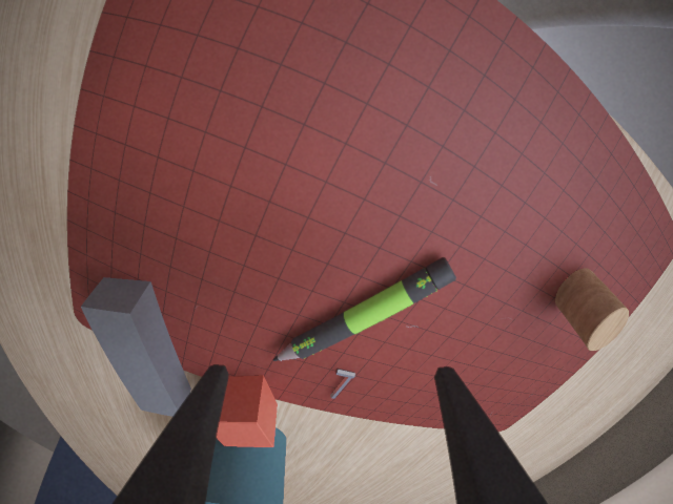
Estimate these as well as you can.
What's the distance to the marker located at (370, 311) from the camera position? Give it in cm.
approximately 16.1 centimeters
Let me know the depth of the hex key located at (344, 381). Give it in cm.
approximately 20.6 centimeters
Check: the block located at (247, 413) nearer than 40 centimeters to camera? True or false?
true
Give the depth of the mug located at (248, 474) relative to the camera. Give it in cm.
approximately 20.0 centimeters
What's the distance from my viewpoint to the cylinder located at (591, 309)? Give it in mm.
approximately 146 millimeters
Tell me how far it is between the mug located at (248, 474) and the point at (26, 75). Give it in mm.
approximately 307 millimeters
